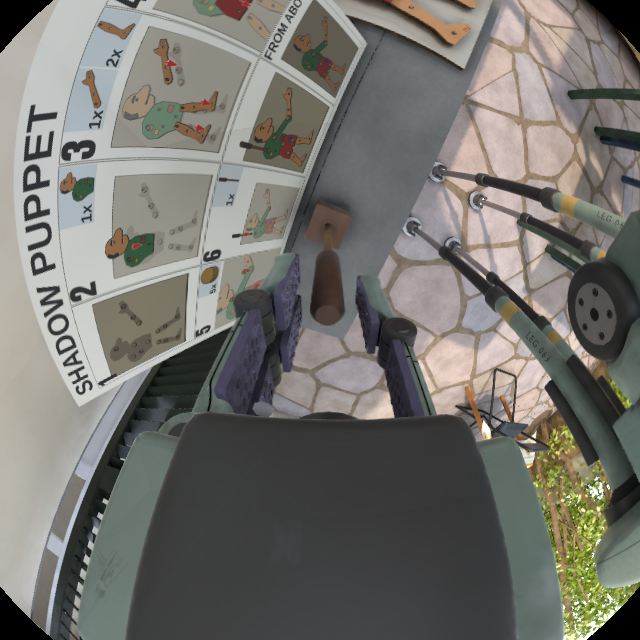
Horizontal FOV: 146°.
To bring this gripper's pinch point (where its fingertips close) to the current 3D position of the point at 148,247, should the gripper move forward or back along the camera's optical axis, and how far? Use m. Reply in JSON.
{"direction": "forward", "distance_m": 0.029}

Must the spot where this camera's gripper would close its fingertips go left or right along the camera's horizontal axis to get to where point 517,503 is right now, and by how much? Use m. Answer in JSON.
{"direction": "right", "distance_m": 0.031}

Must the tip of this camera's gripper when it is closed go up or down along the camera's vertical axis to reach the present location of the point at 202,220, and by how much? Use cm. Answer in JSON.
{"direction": "up", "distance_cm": 8.0}

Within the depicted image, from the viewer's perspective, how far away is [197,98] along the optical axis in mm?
112

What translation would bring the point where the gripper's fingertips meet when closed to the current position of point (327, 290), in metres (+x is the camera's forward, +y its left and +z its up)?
(-0.006, 0.001, 0.007)

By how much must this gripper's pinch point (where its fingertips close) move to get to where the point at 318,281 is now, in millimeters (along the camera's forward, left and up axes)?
(6, 5, 13)

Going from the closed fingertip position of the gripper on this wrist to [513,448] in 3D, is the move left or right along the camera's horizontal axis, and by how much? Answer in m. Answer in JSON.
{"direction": "right", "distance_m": 0.035}

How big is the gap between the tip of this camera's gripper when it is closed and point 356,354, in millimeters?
1445

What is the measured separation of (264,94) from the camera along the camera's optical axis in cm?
15.0

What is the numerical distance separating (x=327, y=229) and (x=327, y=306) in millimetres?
161

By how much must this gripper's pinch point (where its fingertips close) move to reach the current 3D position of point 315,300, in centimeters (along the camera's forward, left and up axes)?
(-0.9, 0.7, 0.1)

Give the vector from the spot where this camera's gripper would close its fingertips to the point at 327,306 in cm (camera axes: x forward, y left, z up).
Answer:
(-1.2, 0.1, -0.2)

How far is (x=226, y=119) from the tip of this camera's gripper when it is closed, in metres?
0.169

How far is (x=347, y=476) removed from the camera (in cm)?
1.8

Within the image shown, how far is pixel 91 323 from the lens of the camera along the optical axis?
0.142 metres

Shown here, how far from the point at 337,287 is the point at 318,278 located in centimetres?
1.5

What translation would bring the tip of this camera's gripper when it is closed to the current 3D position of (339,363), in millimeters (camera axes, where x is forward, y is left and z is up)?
(1453, -120, -287)

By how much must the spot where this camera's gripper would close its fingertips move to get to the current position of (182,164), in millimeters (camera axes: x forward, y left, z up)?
(10, 107, 108)

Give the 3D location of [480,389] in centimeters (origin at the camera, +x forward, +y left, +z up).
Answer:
(174.8, -134.2, -58.1)
